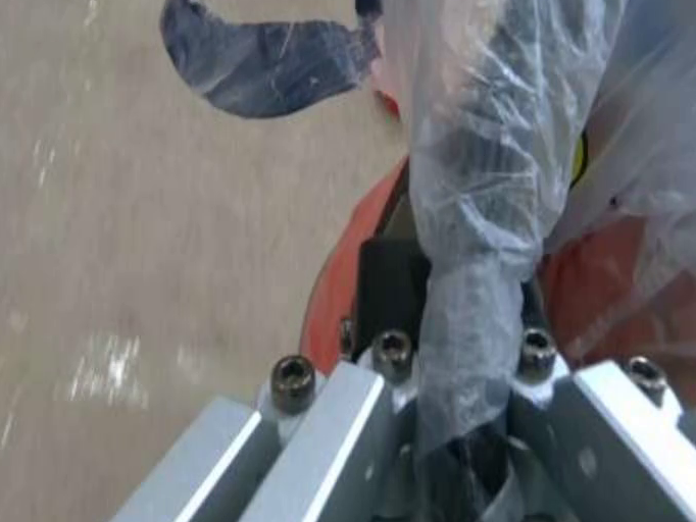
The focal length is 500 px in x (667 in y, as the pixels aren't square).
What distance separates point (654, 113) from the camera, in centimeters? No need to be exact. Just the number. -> 16
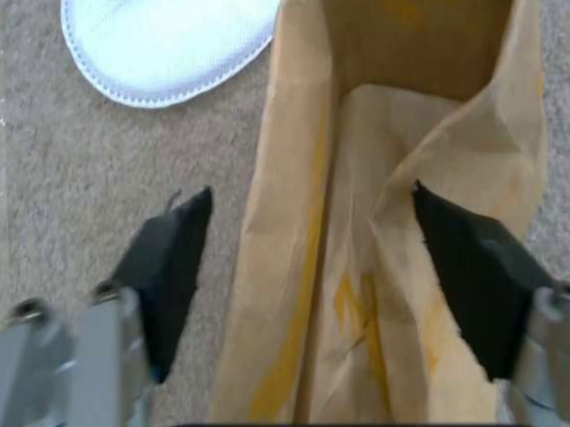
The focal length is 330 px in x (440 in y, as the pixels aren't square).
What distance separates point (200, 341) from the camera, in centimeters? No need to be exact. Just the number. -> 16
